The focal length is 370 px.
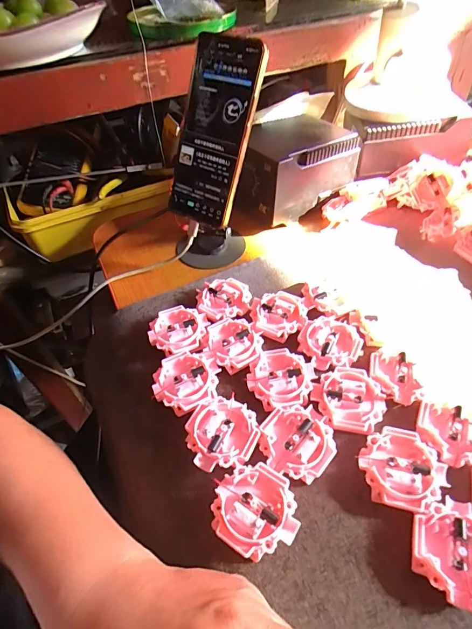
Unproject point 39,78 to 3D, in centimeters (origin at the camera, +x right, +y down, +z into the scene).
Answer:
(-20.0, -23.9, 37.1)

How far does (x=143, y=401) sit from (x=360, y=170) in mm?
430

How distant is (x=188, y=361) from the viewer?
0.314 metres

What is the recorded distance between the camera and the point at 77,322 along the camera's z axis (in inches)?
28.42

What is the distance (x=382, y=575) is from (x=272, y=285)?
0.262 meters

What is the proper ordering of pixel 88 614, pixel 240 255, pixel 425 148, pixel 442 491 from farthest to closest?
pixel 425 148 > pixel 240 255 > pixel 442 491 > pixel 88 614

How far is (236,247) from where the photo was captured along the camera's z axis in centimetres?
44.9

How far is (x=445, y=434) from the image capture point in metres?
0.265

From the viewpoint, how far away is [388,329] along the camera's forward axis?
331 mm

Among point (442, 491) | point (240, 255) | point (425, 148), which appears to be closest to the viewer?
point (442, 491)

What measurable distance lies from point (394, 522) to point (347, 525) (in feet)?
0.102

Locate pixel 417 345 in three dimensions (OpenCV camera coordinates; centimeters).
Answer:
(15.7, 2.7, 31.6)

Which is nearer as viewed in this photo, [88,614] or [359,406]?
[88,614]

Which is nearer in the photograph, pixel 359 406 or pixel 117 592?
pixel 117 592

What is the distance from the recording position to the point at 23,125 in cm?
39.0

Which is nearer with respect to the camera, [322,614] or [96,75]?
[322,614]

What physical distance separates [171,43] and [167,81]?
0.127ft

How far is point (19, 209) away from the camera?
1.752 feet

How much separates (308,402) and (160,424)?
117 mm

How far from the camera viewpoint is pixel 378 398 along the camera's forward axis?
0.287m

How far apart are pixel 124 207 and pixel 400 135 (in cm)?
38.6

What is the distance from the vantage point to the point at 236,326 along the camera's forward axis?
34.0cm

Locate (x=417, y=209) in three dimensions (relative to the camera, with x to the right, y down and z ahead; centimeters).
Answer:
(23.2, -13.4, 46.8)
